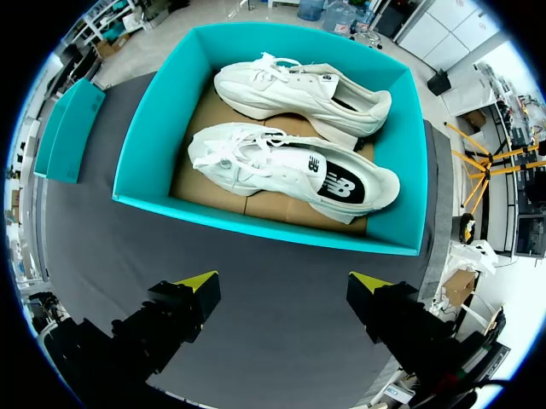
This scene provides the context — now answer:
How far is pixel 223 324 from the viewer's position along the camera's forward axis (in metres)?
0.28

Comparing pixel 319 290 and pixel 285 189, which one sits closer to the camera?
pixel 285 189

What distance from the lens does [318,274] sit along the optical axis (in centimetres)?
29.6

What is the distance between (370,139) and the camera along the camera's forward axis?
29.6 cm

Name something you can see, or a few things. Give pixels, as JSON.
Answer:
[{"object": "teal shoebox", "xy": [257, 223]}]

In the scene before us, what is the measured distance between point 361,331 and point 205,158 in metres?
0.43

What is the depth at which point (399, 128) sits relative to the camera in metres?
0.21

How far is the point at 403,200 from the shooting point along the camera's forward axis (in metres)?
0.20

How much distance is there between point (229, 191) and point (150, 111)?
0.18 m

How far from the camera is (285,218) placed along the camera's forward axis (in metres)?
0.28

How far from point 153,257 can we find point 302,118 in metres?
0.38

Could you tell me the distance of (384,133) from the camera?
25.9 cm

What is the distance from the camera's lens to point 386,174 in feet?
0.65

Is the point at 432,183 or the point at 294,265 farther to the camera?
the point at 432,183

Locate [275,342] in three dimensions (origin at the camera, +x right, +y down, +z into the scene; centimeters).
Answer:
(-2.2, 26.7, 28.7)

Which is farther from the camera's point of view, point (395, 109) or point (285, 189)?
point (395, 109)

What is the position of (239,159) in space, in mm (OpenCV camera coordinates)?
(-53, -56, 191)

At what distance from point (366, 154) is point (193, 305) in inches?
13.12
